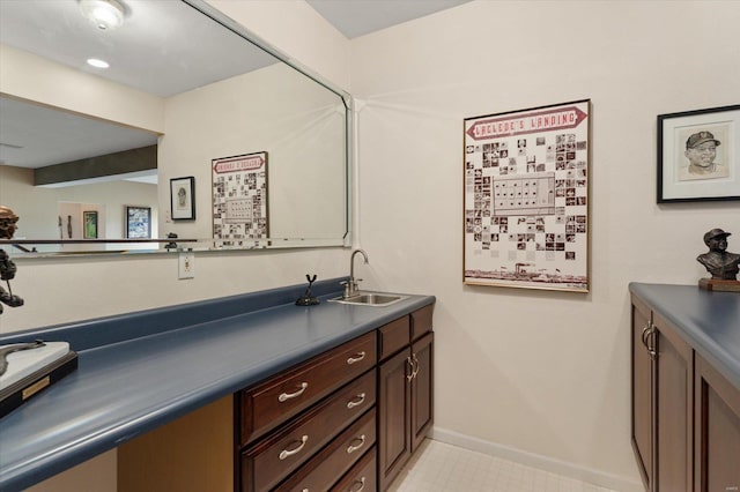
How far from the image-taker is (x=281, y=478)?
1.14m

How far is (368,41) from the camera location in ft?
8.37

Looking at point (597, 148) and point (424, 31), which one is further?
point (424, 31)

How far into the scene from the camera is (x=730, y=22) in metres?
1.63

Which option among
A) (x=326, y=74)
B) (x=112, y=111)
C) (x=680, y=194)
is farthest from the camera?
(x=326, y=74)

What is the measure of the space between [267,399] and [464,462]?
4.88ft

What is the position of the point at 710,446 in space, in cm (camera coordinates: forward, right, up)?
(91, 83, -49)

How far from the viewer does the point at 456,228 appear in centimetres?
223

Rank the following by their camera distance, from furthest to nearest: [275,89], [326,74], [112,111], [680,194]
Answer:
[326,74] → [275,89] → [680,194] → [112,111]

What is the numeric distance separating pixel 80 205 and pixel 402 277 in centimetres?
170

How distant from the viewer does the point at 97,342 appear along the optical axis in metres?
1.24

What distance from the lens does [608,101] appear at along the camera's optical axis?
184 cm

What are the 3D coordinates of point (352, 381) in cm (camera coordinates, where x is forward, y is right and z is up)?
(151, -7, -55)

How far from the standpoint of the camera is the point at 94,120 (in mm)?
1263

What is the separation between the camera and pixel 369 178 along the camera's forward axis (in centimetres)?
254

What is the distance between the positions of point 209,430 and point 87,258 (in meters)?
0.73

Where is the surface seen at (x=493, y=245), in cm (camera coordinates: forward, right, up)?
(211, 69, 0)

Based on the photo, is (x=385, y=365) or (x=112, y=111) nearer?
(x=112, y=111)

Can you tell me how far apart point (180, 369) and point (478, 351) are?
1646 mm

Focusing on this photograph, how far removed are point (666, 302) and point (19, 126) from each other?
7.11 feet

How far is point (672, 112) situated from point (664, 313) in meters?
1.07

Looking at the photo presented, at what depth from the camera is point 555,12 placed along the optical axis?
1961mm

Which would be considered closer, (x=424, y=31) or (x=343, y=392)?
(x=343, y=392)
